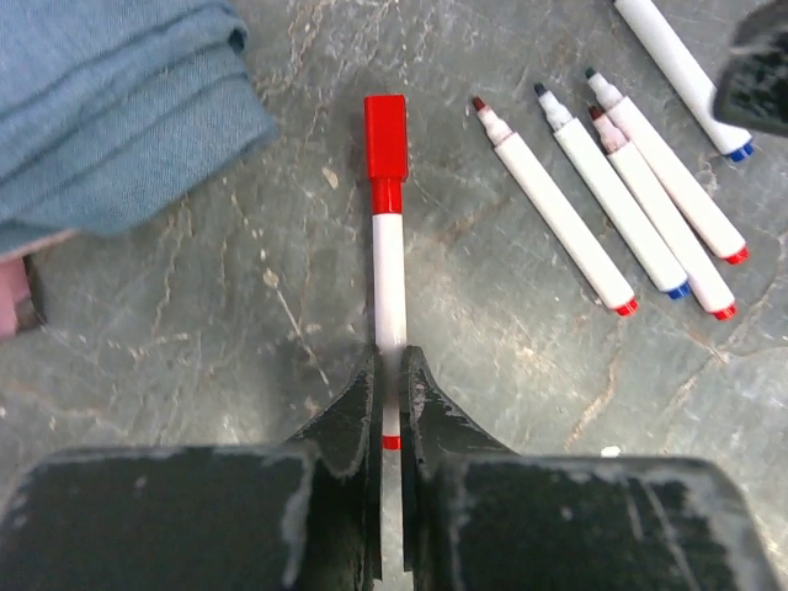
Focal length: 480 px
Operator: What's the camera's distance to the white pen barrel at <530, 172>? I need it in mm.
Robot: Close to 154 mm.
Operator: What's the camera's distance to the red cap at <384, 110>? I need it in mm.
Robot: Close to 137 mm.
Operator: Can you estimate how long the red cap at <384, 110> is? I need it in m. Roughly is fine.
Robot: Somewhere around 0.03 m.
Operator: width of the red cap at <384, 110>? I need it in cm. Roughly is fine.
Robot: Approximately 1 cm.
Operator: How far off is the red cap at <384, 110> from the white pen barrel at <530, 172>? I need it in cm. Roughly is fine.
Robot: About 5 cm, straight-line.
